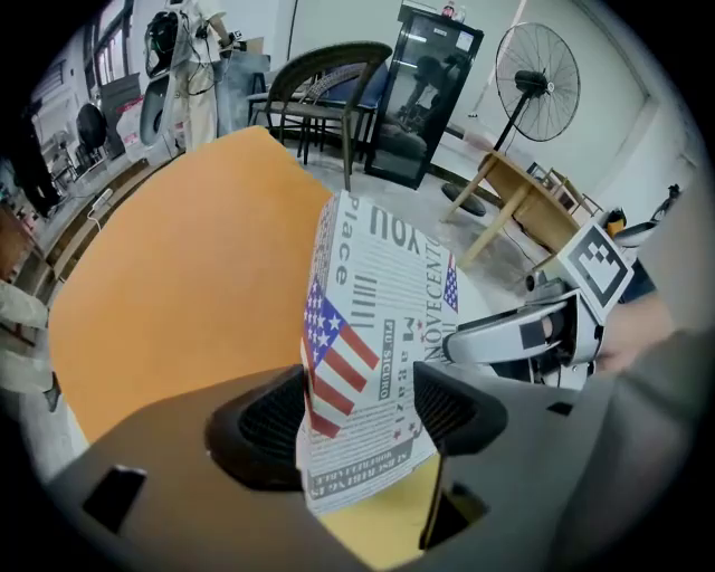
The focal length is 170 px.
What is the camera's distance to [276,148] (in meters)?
0.186

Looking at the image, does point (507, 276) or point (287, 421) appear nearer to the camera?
point (287, 421)

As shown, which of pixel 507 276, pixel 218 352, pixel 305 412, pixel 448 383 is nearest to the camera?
pixel 448 383

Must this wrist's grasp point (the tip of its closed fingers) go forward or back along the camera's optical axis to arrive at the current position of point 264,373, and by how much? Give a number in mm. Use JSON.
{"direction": "back", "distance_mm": 39}

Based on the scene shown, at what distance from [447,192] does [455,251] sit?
2.202 feet

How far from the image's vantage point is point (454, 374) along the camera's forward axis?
2.63 inches

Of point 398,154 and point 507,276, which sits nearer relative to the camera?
point 507,276

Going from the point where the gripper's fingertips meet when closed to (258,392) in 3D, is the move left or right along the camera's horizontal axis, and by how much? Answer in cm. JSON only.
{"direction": "left", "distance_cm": 4.7}

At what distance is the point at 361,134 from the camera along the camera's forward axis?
1.019m

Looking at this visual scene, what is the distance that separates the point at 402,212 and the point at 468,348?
0.815 metres

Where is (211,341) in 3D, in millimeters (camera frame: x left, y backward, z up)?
(117, -105, -46)

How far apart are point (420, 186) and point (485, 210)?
566 mm

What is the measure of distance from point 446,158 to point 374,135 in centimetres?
77.9

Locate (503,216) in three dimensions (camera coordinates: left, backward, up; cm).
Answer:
(-45.8, -41.1, 21.3)

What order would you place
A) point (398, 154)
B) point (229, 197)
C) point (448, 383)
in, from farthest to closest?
point (398, 154)
point (229, 197)
point (448, 383)

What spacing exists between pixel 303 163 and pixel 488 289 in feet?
4.157

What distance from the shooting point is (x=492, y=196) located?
49.60 inches

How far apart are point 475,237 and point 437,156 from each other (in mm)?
860

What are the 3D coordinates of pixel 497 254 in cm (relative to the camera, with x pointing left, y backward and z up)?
(-82.1, -81.5, 17.3)

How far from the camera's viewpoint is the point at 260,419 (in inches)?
1.97

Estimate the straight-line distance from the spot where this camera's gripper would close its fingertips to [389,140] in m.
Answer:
1.112

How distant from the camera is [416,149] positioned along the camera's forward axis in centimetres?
79.1

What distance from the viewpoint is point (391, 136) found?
0.760m

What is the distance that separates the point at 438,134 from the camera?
691 mm

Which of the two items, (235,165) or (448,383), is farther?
(235,165)

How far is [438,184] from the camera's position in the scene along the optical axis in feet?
3.818

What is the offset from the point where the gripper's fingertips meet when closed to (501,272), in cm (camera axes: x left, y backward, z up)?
(-74.7, -62.0, 11.4)
